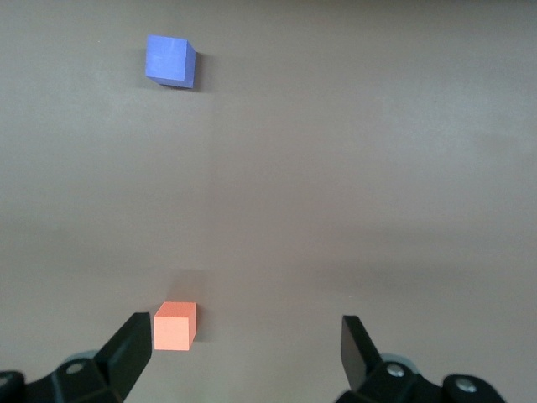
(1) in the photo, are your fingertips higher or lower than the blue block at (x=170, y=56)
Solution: Lower.
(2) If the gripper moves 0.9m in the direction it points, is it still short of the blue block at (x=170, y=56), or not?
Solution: No.
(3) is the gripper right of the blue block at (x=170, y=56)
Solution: Yes.
